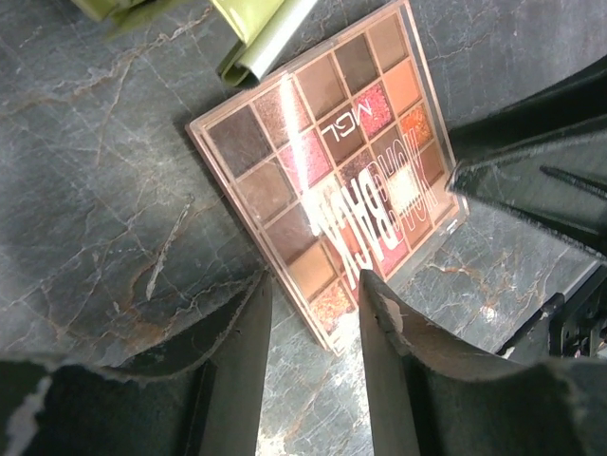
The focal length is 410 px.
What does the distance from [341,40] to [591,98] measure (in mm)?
113

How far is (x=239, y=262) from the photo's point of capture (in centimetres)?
14.7

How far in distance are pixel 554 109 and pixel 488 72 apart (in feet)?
0.16

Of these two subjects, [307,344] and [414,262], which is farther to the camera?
[414,262]

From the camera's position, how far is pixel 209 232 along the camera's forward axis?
0.453ft

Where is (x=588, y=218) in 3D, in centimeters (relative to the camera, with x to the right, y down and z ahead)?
(11.8, -0.4, 16.4)

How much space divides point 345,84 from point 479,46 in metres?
0.10

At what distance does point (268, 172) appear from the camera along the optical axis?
0.14 metres

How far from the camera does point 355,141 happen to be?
0.527 feet

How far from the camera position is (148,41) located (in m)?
0.12

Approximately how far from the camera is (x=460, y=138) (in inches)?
7.63

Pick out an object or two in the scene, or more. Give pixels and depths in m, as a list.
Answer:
- square pink-brown eyeshadow palette [337,171]: 0.158 m

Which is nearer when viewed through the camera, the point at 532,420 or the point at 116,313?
the point at 532,420

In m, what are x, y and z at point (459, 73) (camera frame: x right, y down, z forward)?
(0.078, -0.077, 0.200)

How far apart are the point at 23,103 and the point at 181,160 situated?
0.137ft

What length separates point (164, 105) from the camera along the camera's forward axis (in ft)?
0.41

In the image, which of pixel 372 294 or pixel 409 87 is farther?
pixel 409 87

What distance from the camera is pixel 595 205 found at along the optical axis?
0.16 metres
